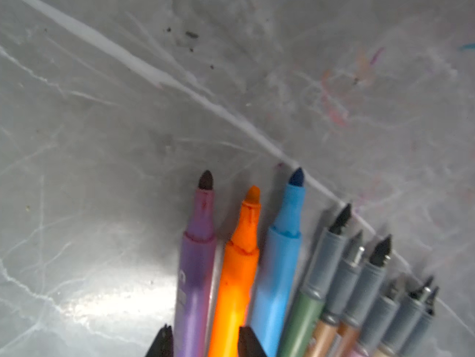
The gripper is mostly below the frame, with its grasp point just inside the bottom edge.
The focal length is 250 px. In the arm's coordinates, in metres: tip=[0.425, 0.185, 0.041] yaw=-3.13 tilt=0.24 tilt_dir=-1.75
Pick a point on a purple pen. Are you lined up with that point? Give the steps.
Purple pen: pixel (196, 291)
Going straight down, the gripper lands at: (200, 314)
Gap right in the picture ≈ -0.002 m
Gap up in the picture ≈ 0.011 m
Picture right, in the arm's axes = (cos(yaw), sin(yaw)) = (cos(-3.13), sin(-3.13)) = (-1.000, -0.012)
Picture up, in the arm's axes = (-sin(yaw), cos(yaw)) = (0.012, -1.000)
Move = gap right · picture right + gap up · picture up = -0.002 · (-1.000, -0.012) + 0.011 · (0.012, -1.000) = (0.002, -0.011) m
Target = tip + move = (0.425, 0.185) + (0.002, -0.011) = (0.427, 0.174) m
Distance to move = √(0.002² + (-0.011)²) = 0.011 m
Lined up (within 0.02 m)? 0.011 < 0.02, so yes
